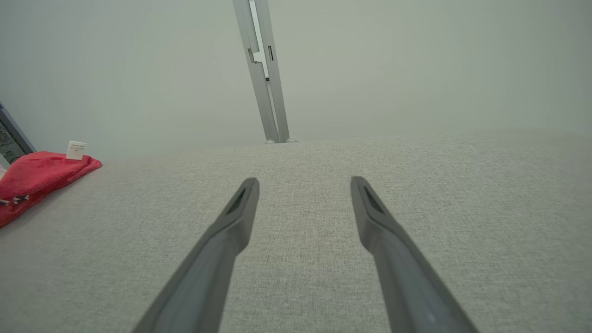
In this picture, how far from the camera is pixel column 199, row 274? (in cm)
6.2 cm.
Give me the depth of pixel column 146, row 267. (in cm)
Depth: 20.0 cm.
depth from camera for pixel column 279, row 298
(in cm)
16.1 cm, roughly.
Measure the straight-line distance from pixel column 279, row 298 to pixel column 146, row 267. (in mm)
Close to 127 mm.
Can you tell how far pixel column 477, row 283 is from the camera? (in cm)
Looks like 15.2 cm.
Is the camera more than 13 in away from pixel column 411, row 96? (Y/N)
Y.
